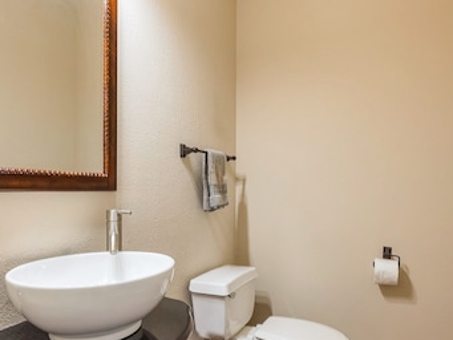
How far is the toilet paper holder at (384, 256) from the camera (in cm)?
190.8
